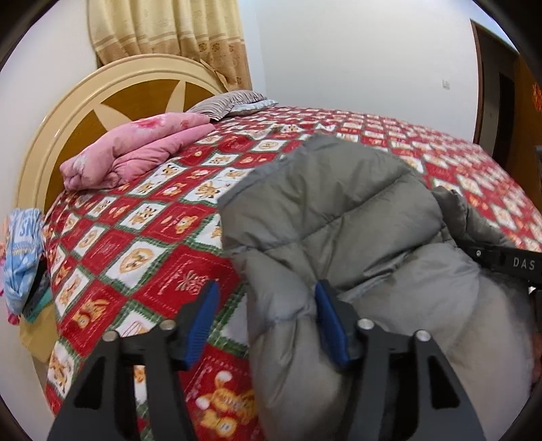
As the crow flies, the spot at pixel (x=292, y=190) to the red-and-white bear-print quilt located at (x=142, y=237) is 0.238 meters.
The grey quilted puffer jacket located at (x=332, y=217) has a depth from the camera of 0.135 meters.
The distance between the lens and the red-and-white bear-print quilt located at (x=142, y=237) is 0.268 meters.
